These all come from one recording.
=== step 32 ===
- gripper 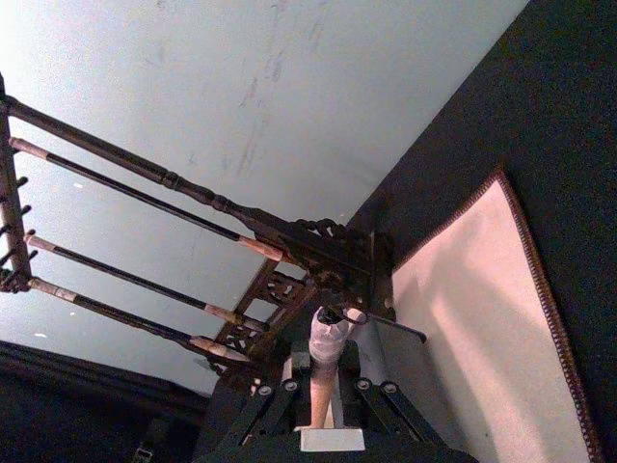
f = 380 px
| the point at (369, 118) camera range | 410 millimeters |
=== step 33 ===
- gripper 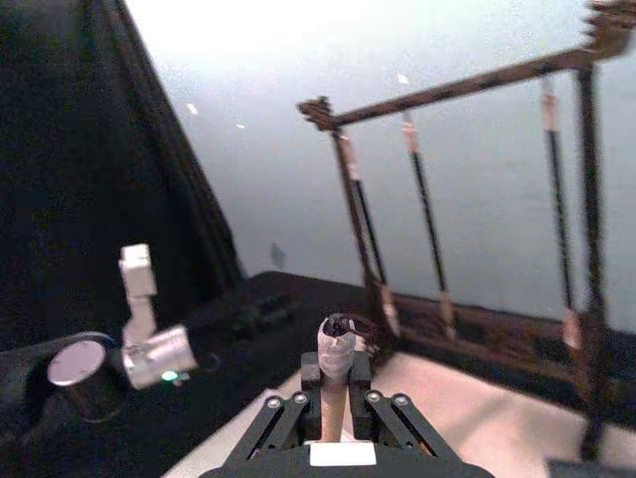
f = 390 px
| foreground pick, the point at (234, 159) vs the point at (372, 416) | The point at (372, 416) |
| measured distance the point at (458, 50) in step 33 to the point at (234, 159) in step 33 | 606 millimeters |
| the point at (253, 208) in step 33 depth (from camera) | 991 millimeters |
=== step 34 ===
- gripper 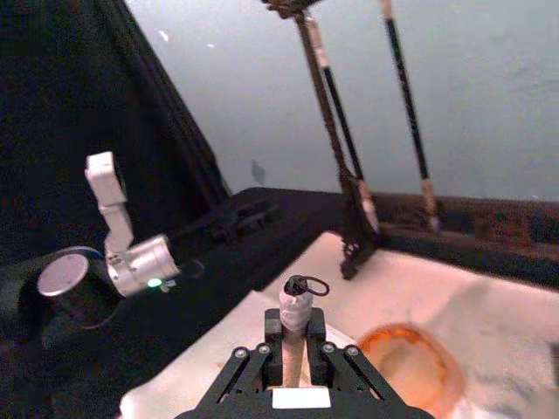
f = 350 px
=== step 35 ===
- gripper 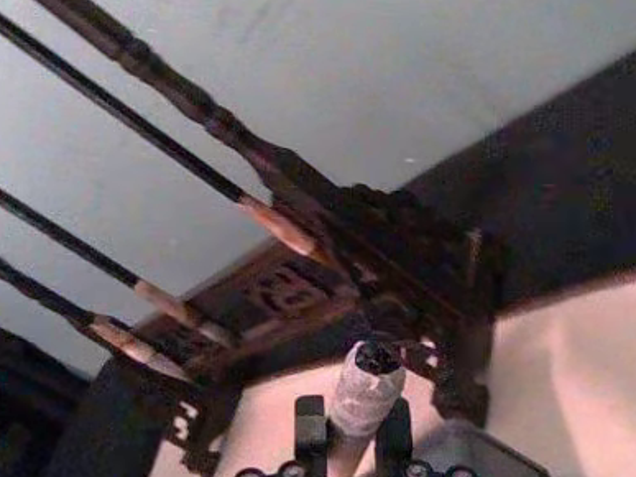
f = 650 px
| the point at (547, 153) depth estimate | 364 millimeters |
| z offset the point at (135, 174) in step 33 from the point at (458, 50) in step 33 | 532 millimeters |
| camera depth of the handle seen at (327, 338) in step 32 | 145 millimeters |
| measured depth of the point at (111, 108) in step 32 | 444 millimeters |
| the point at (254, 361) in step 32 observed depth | 488 millimeters |
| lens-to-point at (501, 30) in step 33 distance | 436 millimeters |
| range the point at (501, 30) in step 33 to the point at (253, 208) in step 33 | 682 millimeters |
